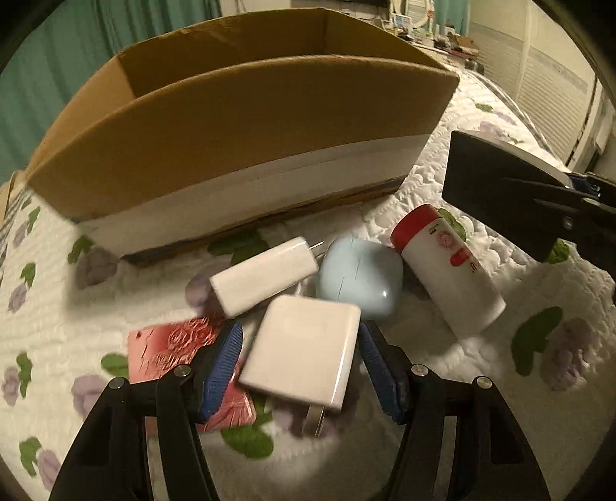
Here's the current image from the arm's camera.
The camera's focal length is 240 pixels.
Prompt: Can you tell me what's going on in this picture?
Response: A gripper with dark blue pads is positioned around a white power adapter, with other small items and an open cardboard box nearby on a floral quilted cover.

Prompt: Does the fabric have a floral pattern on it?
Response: Yes, it does.

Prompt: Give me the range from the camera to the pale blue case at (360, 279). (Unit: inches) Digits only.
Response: 4.8

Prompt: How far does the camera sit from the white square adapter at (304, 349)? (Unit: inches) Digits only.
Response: 4.0

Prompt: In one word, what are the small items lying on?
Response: Quilt

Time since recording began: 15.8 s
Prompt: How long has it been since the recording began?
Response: It has been 15.8 seconds since the recording began.

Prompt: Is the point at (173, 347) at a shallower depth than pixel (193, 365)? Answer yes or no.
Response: No.

